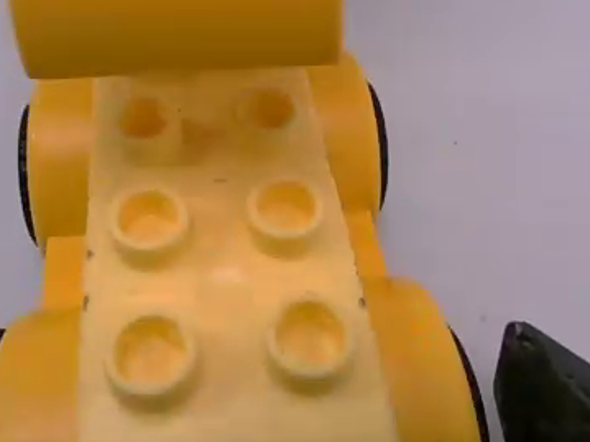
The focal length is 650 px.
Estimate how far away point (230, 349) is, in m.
0.06
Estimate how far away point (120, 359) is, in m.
0.06
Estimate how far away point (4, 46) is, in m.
0.16
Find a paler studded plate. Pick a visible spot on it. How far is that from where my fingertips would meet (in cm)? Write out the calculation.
Where the fingertips would meet: pixel (259, 362), depth ≈ 9.5 cm
Paler studded plate: pixel (229, 432), depth ≈ 5.7 cm
Forward = object depth - fingertip depth = 5.7 - 9.5 = -3.8 cm
Right of the fingertips ≈ -0.3 cm
Down from the fingertips ≈ -0.8 cm
Straight-line distance = √(forward² + right² + down²) = √((-3.8)² + (-0.3)² + (-0.8)²) = 3.9 cm
